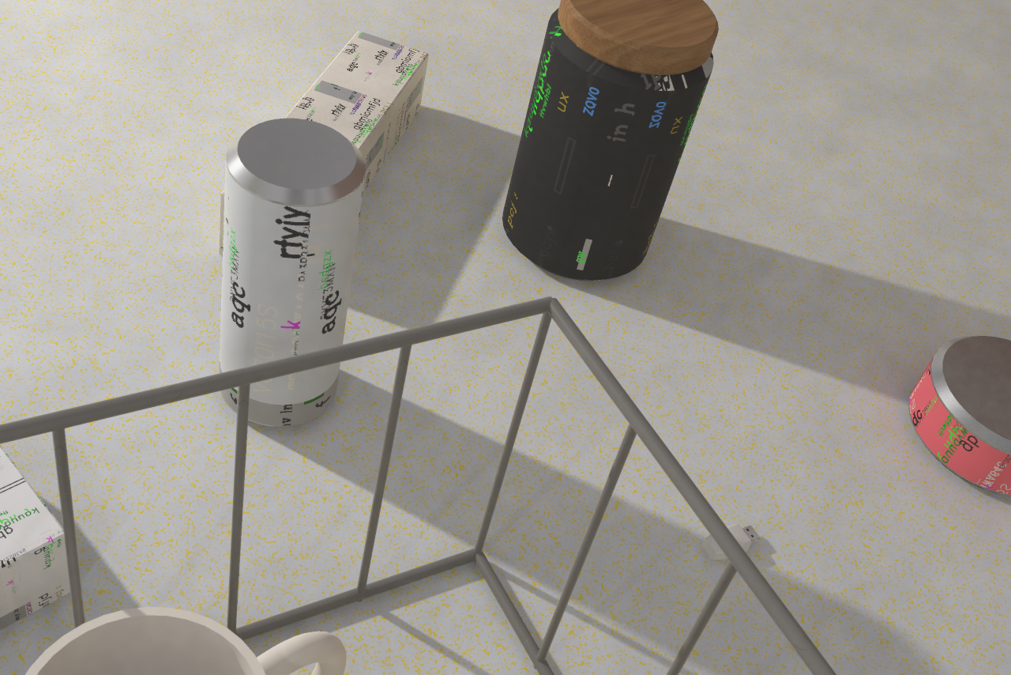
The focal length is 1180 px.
<question>How far is the jar at (606, 131) from me, looking through this camera?</question>
<answer>22.3 inches</answer>
<question>camera distance: pixel (538, 39) less than the can at (287, 260)? Yes or no?</question>
<answer>No</answer>
<question>What is the depth value of pixel (133, 499)?</question>
<answer>19.1 inches</answer>
